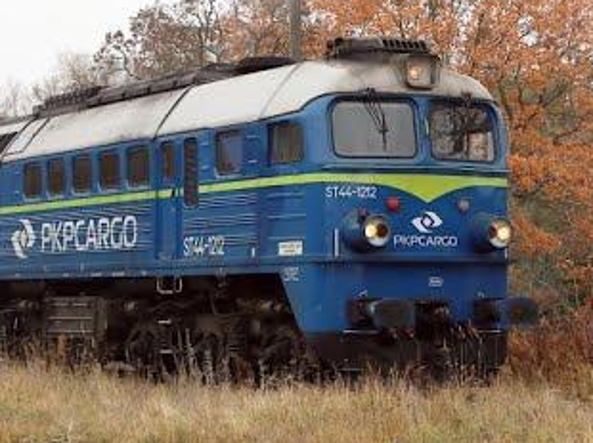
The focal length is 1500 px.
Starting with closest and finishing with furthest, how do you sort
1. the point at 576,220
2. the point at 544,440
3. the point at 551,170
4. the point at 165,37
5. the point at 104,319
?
the point at 544,440 → the point at 104,319 → the point at 576,220 → the point at 551,170 → the point at 165,37

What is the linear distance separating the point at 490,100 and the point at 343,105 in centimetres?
194

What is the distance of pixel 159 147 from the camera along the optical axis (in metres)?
17.7

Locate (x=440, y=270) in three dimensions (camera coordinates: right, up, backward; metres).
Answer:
(1.51, -0.51, -15.66)

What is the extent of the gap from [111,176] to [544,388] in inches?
259

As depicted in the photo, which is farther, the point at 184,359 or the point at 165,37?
the point at 165,37

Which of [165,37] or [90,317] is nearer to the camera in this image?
[90,317]

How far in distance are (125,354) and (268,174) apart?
4.61 m

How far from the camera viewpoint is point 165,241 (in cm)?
1760

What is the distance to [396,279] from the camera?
15.4 meters

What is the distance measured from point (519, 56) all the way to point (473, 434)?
25.1 metres

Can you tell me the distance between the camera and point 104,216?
18931 mm

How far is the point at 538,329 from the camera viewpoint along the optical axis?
60.2ft

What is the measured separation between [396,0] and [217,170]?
69.6 feet

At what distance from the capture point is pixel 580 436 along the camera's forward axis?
34.8ft

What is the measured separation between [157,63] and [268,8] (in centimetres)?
399

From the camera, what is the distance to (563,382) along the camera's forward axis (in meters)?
16.2

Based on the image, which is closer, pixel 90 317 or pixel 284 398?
pixel 284 398

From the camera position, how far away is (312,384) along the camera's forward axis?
49.0ft

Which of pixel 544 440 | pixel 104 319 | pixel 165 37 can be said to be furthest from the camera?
pixel 165 37

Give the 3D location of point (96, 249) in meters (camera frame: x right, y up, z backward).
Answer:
(-2.54, -0.35, -19.15)

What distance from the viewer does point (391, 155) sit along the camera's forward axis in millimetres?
15563

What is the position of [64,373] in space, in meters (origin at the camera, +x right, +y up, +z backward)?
(-2.73, -1.79, -17.88)
